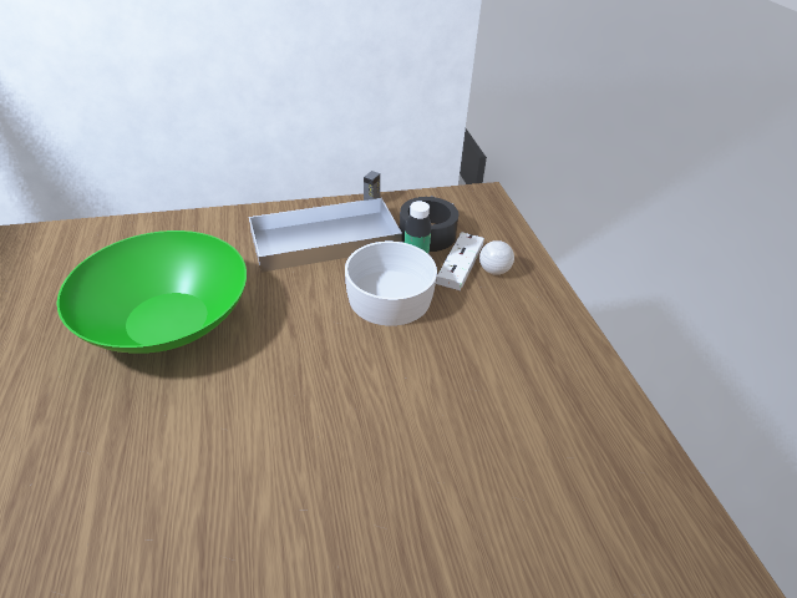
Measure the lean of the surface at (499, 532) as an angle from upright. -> 90°
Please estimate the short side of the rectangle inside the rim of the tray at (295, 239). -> 0.114 meters
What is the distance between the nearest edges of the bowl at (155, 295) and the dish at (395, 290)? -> 0.144 meters
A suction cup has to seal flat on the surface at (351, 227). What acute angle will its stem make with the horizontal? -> 90°
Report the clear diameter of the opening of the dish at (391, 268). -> 0.132 meters
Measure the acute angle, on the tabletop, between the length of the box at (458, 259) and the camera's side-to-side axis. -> 68°
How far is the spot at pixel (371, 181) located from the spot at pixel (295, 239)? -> 0.183 meters
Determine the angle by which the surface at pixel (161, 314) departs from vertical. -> 90°
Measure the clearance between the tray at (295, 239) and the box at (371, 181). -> 0.020 meters
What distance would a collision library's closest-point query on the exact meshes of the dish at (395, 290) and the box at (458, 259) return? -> 0.015 meters
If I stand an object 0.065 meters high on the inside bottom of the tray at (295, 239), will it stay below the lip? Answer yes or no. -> no
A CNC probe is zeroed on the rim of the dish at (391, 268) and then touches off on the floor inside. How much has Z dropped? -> 0.055 meters
